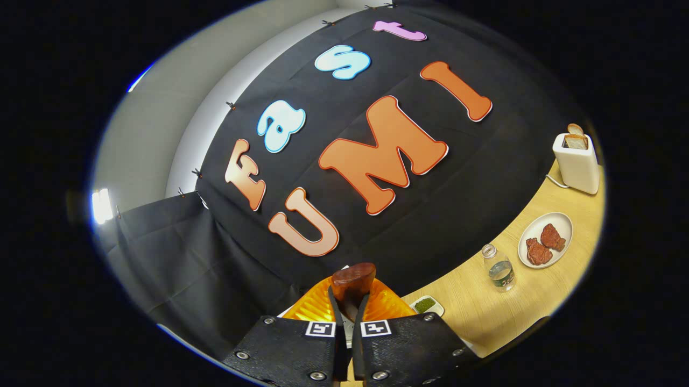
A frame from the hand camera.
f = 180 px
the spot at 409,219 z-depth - 57.9 cm.
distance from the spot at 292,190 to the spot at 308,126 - 28.8 cm.
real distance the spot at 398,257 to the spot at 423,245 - 11.9 cm.
